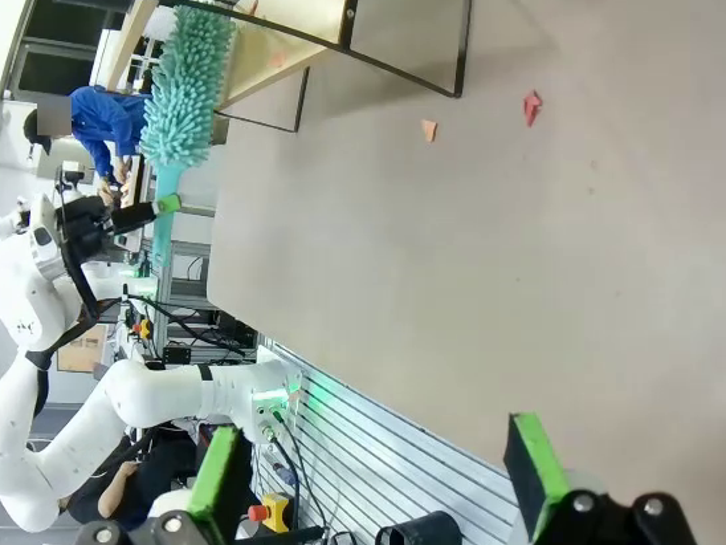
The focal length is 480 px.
1. Give me the range from the camera to the point at (599, 377). [centimetres]
34.8 cm
2. distance from camera to the point at (281, 487), in centimetres?
105.2 cm
3. Distance of the point at (273, 357) relative to the point at (399, 444), in centimetres?
48.1 cm
4. Please report how much more distance separates the camera from the point at (273, 357) than from the point at (347, 513). [centimetres]
29.4 cm
5. Say the depth of the point at (399, 444). [centimetres]
75.3 cm
